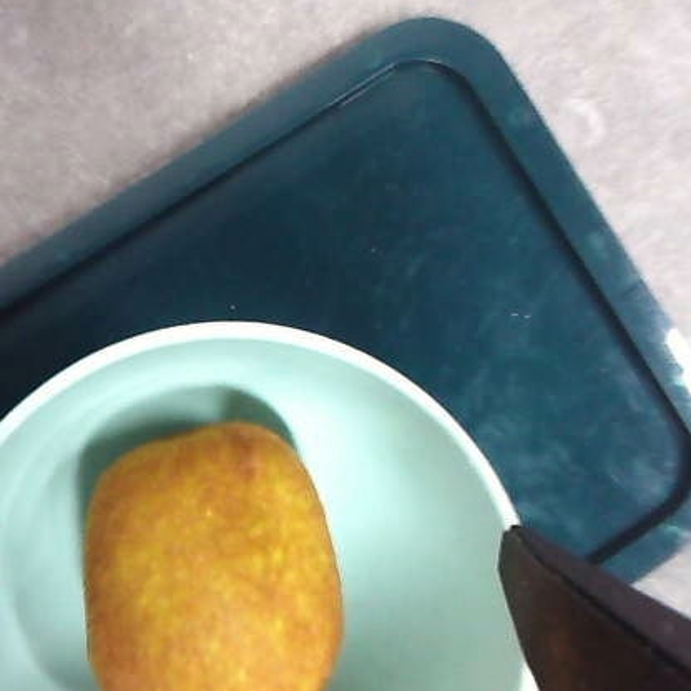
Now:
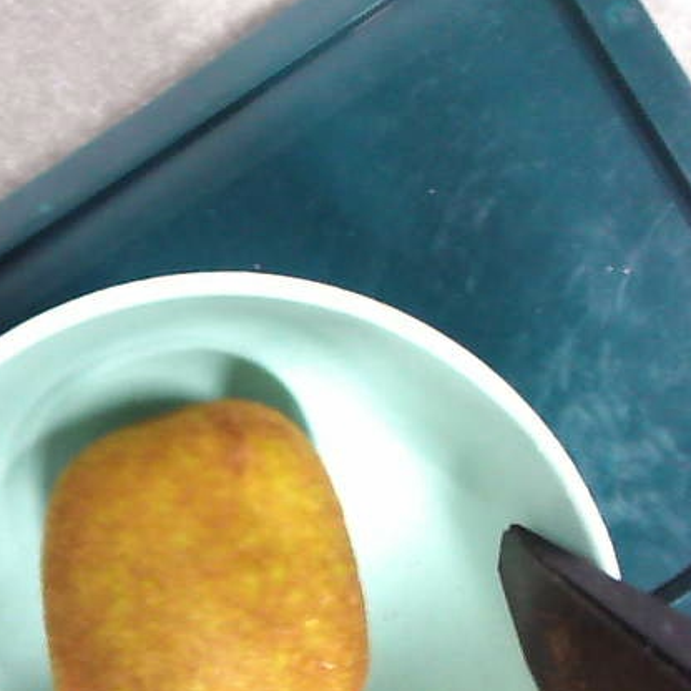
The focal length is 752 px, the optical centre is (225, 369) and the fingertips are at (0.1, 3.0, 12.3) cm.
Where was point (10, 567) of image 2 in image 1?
[52, 552]
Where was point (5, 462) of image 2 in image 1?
[50, 471]
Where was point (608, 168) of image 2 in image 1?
[512, 235]
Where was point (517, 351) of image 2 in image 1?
[441, 378]
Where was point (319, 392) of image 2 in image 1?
[303, 415]
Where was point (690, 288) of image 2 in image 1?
[579, 331]
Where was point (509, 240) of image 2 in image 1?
[434, 290]
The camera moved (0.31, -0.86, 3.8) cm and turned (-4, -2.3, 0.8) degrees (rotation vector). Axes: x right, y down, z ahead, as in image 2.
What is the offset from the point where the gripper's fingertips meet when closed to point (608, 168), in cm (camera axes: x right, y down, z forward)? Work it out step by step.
In image 1: (512, 235)
Lens distortion: small
Corrected for the turn = (512, 235) rotated by (4, 2.3, -0.8) degrees = (550, 173)
Shift in x = 550 - 608 = -58 px
Pixels from centre = 550 - 225 = 325 px
Depth = (focal length * move right - pixels from centre * move ahead) / shift = (752 * 0.31 - 325 * 3.8) / (-58) = (233.12 - 1235) / (-58) = -1001.88 / (-58) = 17.3 cm
Right of the camera = (x - centre x) * depth / focal length = (608 - 225) * 17.3 / 752 = 8.8 cm
Down from the camera = (y - centre y) * depth / focal length = (168 - 369) * 17.3 / 752 = -4.6 cm
From the fingertips = (right, down, depth) - fingertips = (8.8, -4.6, 17.3) - (0.1, 3.0, 12.3) = (8.7, -7.6, 5.0) cm
If I closed now, would that point be between the fingertips? no
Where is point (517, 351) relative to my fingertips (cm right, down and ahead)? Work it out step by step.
In image 1: (441, 378)
Lens distortion: small
Corrected for the turn = (441, 378) rotated by (4, 2.3, -0.8) degrees = (474, 322)
Shift in x = 474 - 517 = -43 px
Pixels from centre = 474 - 225 = 249 px
Depth = (focal length * move right - pixels from centre * move ahead) / shift = (752 * 0.31 - 249 * 3.8) / (-43) = (233.12 - 946.2) / (-43) = -713.08 / (-43) = 16.6 cm
Right of the camera = (x - centre x) * depth / focal length = (517 - 225) * 16.6 / 752 = 6.4 cm
Down from the camera = (y - centre y) * depth / focal length = (351 - 369) * 16.6 / 752 = -0.4 cm
From the fingertips = (right, down, depth) - fingertips = (6.4, -0.4, 16.6) - (0.1, 3.0, 12.3) = (6.3, -3.4, 4.3) cm
If I closed now, would that point be between the fingertips? no
